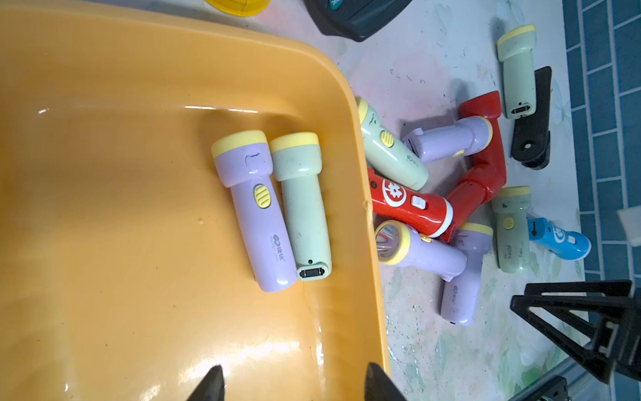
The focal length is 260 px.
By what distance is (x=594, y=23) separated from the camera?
0.629 meters

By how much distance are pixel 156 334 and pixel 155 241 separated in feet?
0.223

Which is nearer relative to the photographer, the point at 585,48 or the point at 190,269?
the point at 190,269

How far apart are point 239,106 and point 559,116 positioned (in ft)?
2.117

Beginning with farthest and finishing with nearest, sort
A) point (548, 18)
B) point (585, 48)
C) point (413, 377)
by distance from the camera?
point (585, 48) → point (548, 18) → point (413, 377)

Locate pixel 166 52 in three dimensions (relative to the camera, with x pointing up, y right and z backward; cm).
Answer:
(9.0, -10.2, -16.7)

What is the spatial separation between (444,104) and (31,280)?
0.471 meters

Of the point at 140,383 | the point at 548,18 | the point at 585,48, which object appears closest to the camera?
the point at 140,383

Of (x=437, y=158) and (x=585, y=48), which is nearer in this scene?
(x=437, y=158)

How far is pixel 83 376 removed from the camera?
158 mm

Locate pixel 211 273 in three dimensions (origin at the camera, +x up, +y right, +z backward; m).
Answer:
(-0.059, -0.094, -0.211)

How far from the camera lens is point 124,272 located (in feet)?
0.587

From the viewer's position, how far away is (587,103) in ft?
2.088

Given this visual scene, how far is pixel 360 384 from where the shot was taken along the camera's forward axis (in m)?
0.225

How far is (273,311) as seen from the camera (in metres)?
0.236

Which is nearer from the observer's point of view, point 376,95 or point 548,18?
point 376,95

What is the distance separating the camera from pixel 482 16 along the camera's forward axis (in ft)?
1.522

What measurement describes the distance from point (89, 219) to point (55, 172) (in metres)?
0.037

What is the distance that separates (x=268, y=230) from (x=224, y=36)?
12.7 centimetres

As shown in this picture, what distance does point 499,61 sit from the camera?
479 mm

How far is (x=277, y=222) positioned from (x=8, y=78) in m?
0.185

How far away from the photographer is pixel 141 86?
19.0cm

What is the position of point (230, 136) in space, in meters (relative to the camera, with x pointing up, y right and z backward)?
(0.044, -0.070, -0.195)
